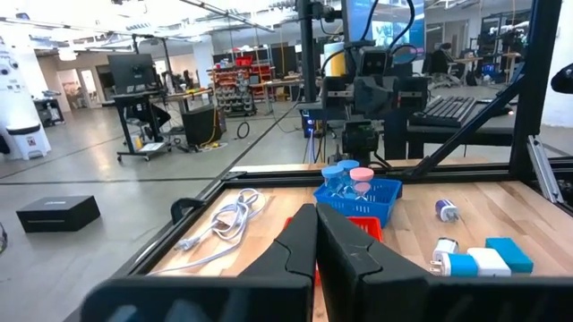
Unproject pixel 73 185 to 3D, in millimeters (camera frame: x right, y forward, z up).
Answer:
(-2584, 3446, -263)

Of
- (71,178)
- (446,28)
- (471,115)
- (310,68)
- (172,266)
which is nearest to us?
(172,266)

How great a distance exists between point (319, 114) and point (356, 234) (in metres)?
1.055

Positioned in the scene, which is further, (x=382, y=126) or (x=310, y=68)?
(x=310, y=68)

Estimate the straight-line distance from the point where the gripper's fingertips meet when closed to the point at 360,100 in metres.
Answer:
0.424

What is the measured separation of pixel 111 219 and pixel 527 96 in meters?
2.908

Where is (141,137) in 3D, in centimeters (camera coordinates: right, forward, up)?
(-227.4, 443.3, 40.7)

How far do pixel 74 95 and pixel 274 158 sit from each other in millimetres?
4453

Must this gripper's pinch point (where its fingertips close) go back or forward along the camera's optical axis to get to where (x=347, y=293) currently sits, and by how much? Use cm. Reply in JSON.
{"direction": "back", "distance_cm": 4.3}

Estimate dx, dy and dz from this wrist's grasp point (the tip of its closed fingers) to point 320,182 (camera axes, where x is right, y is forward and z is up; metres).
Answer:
(0.069, 0.637, -0.030)

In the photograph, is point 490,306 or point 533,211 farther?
point 533,211

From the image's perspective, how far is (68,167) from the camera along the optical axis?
4207mm

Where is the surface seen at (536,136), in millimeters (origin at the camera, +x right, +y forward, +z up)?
(527, 611, 58)

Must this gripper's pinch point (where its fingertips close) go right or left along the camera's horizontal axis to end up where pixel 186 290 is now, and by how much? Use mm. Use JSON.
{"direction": "left", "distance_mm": 22}

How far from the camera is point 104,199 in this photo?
298.7 centimetres

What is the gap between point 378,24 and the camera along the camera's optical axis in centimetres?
106.4

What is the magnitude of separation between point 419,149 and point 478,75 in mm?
4514

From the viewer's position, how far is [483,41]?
437.0cm

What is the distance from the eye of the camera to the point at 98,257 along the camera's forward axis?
6.663 ft

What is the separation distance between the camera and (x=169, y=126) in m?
4.929

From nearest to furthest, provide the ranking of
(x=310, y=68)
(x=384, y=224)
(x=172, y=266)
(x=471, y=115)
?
(x=172, y=266) < (x=384, y=224) < (x=471, y=115) < (x=310, y=68)

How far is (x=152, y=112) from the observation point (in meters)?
4.262

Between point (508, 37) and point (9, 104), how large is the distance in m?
7.604

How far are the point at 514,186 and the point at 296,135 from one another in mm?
3900

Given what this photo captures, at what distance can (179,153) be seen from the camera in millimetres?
4250

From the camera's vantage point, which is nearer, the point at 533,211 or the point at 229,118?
the point at 533,211

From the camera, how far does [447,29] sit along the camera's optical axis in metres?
4.367
